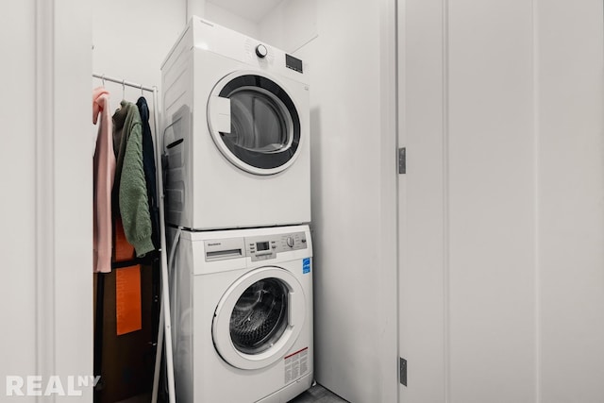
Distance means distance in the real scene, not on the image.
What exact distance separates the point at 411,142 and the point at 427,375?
934 millimetres

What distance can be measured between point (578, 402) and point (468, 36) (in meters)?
1.16

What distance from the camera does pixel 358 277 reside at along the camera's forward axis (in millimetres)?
1438

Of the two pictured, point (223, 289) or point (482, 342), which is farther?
point (223, 289)

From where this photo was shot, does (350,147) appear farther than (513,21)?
Yes

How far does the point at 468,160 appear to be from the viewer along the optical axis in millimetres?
1026

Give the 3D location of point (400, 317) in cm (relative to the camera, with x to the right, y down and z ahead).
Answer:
(42, 50, 127)

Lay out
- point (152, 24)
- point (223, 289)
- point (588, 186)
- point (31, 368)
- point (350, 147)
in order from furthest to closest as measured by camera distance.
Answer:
point (152, 24) → point (350, 147) → point (223, 289) → point (588, 186) → point (31, 368)

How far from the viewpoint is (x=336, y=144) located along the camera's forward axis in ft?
5.13

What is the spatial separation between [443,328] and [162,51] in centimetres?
208

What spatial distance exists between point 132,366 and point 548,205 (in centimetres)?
191

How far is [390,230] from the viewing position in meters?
1.28

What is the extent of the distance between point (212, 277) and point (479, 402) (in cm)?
107

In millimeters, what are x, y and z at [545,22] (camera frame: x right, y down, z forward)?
(706, -521, 858)

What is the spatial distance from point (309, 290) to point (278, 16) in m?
1.75

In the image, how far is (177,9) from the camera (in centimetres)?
185

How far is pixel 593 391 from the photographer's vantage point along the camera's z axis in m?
0.79

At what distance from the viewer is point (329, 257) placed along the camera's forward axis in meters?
1.60

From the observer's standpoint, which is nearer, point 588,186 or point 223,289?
point 588,186

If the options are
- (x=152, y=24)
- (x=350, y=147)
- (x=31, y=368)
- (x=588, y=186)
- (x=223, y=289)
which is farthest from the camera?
(x=152, y=24)

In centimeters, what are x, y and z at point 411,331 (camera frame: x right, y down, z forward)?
(45, 54, 123)

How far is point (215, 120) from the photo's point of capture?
48.9 inches

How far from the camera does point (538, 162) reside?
87 cm
